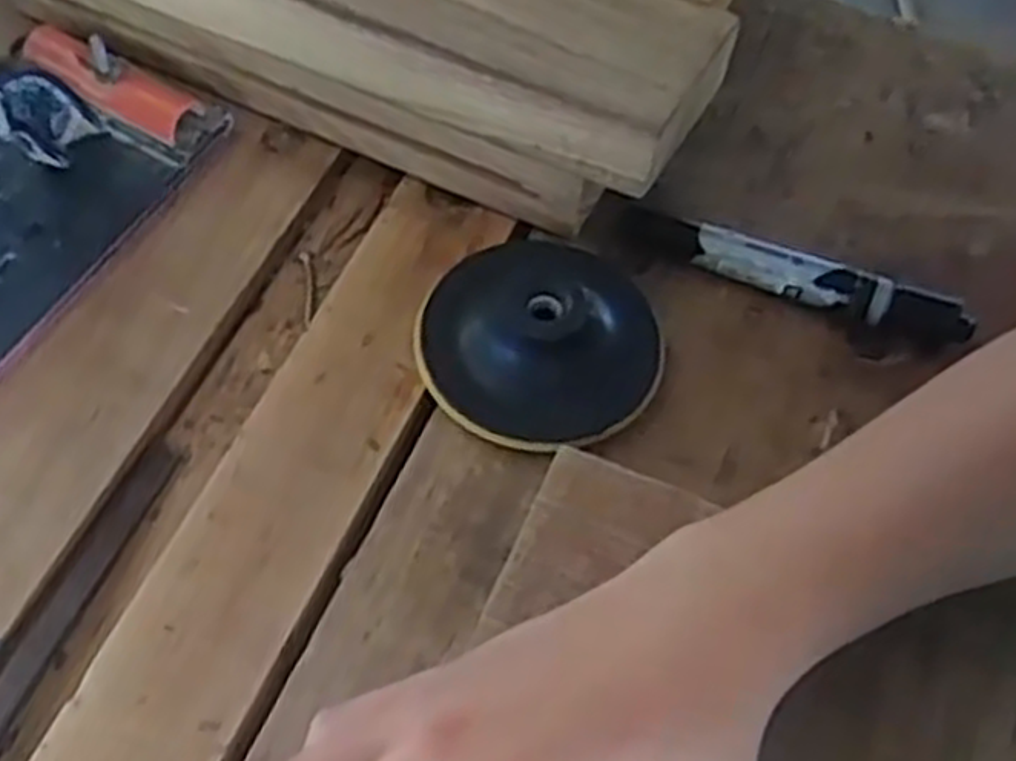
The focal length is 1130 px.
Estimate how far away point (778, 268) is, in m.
0.427
